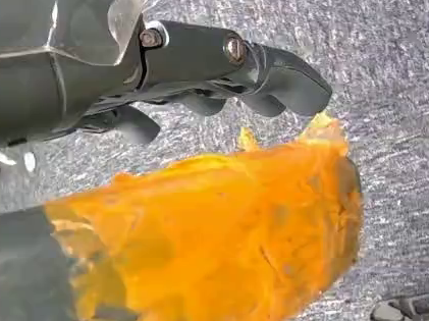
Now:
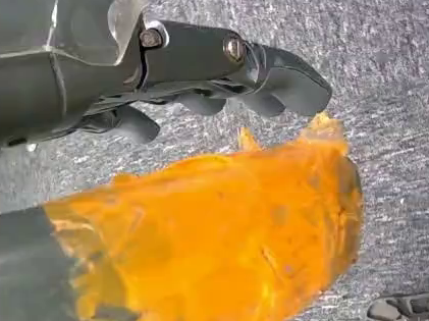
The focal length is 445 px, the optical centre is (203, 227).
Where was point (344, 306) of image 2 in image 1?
[347, 310]
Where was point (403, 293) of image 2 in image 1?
[404, 295]
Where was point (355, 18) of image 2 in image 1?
[343, 26]
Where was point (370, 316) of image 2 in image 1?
[373, 319]
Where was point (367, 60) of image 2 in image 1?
[357, 66]
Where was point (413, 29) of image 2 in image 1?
[400, 33]
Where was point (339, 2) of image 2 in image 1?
[327, 11]
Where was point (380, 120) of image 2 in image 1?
[373, 124]
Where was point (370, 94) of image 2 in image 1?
[362, 99]
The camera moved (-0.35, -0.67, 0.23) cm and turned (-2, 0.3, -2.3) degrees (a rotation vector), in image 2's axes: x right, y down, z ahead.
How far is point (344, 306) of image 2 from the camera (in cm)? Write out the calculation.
Match in image 1: (347, 310)
Lens distortion: small
Without the rotation = (347, 310) rotated by (2, -0.3, 2.3) degrees = (340, 300)
Shift in y = 300 − 306 = -6 px, too small to triangulate
Depth ≈ 54.8 cm
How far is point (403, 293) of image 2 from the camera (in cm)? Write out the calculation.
Match in image 1: (404, 295)
Lens distortion: small
Without the rotation = (404, 295) rotated by (2, -0.3, 2.3) degrees = (398, 287)
Shift in y = 287 − 293 = -6 px, too small to triangulate
Depth ≈ 50.0 cm
